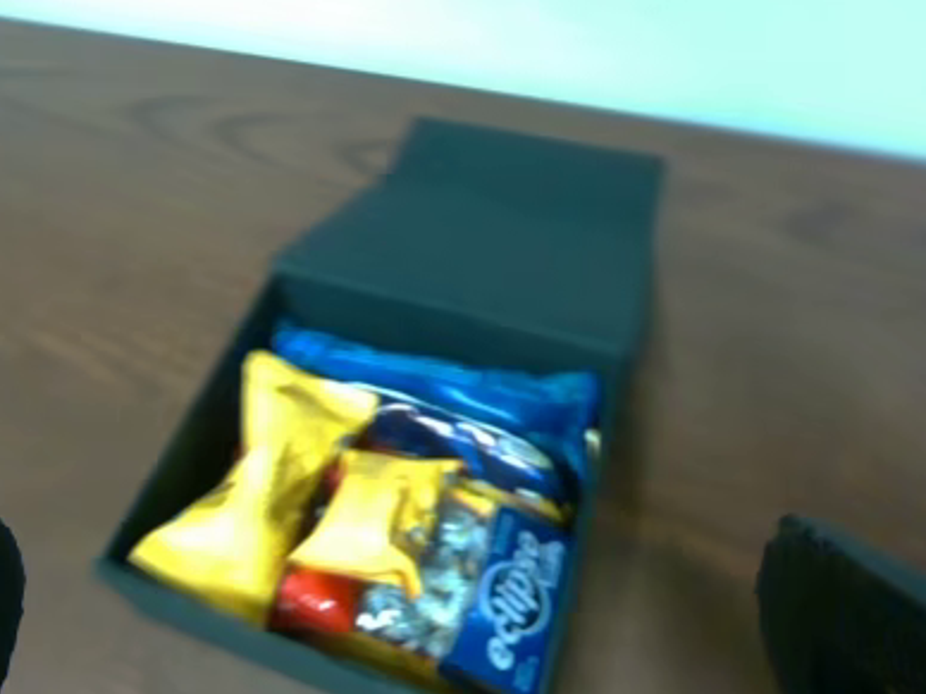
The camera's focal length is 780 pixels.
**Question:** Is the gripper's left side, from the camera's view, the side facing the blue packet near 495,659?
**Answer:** no

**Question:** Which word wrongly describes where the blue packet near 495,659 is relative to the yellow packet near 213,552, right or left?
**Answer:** left

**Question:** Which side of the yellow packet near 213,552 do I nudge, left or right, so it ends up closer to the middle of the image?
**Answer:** left

